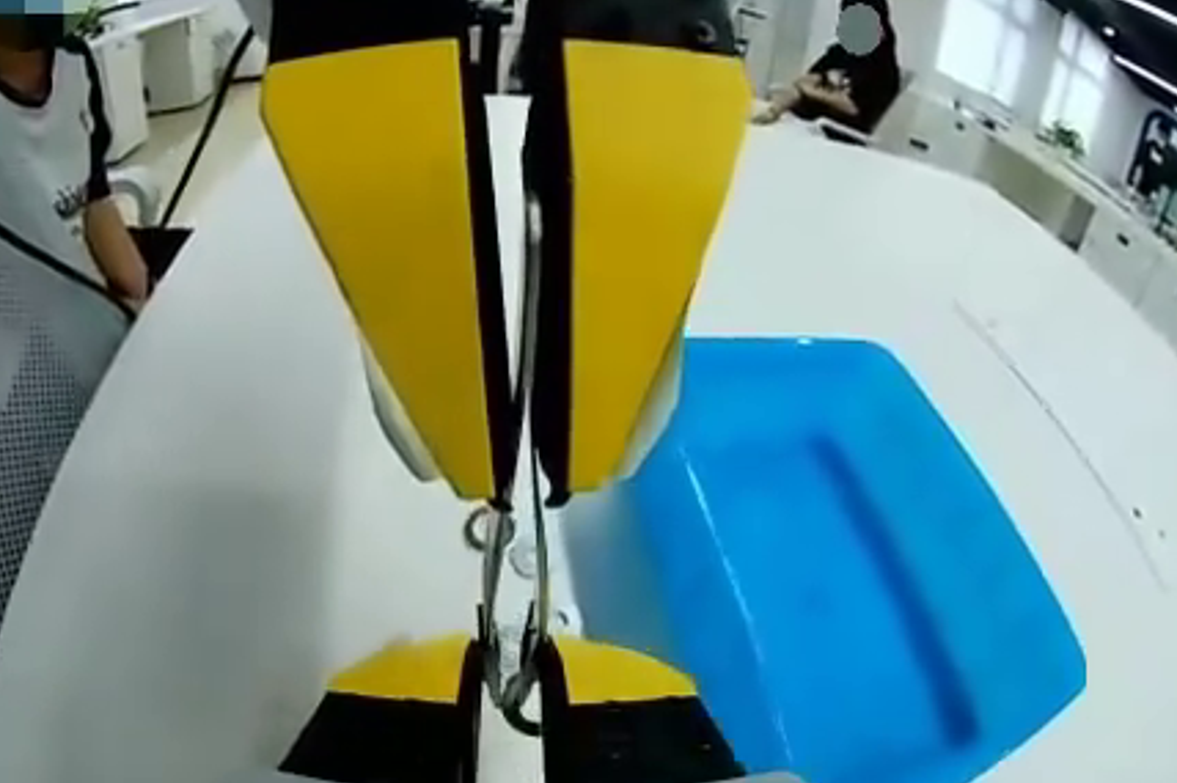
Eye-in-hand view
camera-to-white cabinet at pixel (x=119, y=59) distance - 2.319 m
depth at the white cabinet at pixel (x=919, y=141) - 3.081 m
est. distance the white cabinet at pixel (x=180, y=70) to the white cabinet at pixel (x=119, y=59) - 0.848 m
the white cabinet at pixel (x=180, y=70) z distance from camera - 3.093 m
